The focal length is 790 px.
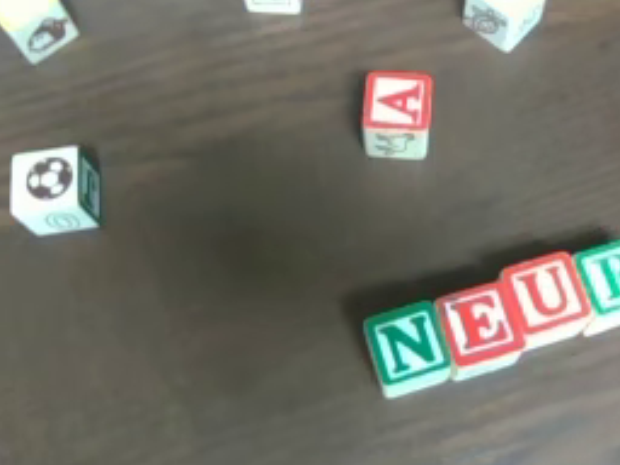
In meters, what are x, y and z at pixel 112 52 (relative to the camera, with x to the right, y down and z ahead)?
(-0.102, -0.094, 0.415)

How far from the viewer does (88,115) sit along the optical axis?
0.40m

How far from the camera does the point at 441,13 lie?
403 mm

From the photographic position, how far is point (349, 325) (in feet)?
1.15

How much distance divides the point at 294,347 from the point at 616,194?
0.16 m

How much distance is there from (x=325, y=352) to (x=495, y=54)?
172 mm

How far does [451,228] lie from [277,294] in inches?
3.35

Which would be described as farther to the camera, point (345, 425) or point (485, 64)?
point (485, 64)

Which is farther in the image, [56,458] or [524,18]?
[524,18]

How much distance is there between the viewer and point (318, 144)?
383mm

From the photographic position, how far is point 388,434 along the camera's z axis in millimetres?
333

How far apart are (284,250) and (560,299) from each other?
0.13 meters

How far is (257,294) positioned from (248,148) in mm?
74

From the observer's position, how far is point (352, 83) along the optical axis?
394mm

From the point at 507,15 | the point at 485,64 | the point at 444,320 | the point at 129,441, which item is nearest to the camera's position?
the point at 444,320

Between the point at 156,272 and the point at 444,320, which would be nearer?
the point at 444,320

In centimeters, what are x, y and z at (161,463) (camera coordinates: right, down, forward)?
(-6.2, 9.7, 33.9)

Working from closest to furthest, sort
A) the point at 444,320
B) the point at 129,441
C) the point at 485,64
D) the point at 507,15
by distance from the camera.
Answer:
the point at 444,320 → the point at 129,441 → the point at 507,15 → the point at 485,64

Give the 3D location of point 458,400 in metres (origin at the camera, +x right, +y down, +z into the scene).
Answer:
(0.064, 0.071, 0.334)

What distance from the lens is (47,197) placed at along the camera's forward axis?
35.3 cm

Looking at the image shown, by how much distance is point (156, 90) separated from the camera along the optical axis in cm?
40.4

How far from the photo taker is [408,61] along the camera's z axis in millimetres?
395

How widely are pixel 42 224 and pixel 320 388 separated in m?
0.15
